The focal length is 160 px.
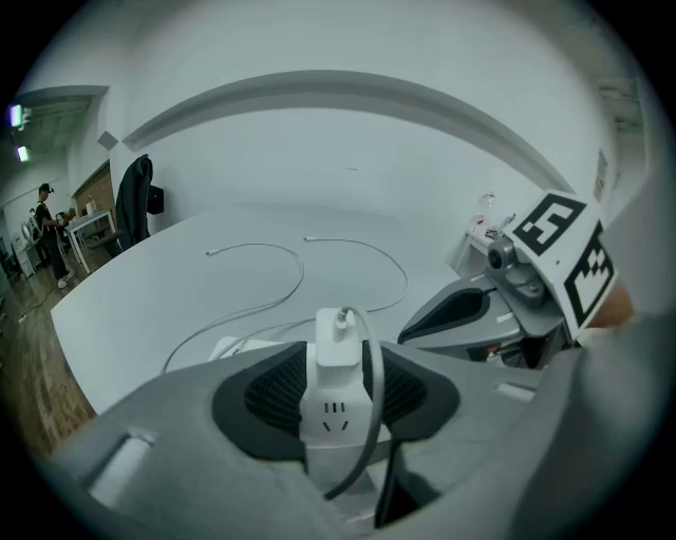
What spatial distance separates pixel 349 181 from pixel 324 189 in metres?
0.153

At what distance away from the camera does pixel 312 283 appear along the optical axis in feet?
0.916

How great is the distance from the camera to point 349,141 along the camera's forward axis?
76.0cm

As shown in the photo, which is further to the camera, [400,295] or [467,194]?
[467,194]

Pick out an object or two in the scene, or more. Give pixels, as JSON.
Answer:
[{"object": "boxy white charger", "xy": [337, 334]}, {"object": "glossy white power strip", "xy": [335, 423]}]

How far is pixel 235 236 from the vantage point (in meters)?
0.418

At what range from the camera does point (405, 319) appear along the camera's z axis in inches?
8.94

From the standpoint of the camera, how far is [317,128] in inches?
28.75

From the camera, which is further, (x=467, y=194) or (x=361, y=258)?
(x=467, y=194)

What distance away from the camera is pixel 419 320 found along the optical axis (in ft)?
0.467

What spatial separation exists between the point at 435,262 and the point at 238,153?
1254 millimetres

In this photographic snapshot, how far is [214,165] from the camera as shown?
0.847 m

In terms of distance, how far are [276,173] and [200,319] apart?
3.234 ft

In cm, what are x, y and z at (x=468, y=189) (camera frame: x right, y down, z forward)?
(85.5, -51.4, 79.5)

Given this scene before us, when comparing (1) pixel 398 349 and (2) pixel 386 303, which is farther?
(2) pixel 386 303

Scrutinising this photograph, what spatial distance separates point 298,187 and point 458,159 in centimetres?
101.6

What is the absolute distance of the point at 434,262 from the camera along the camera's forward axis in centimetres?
41.9

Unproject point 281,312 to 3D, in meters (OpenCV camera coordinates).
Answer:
(-0.077, 0.062, 0.211)
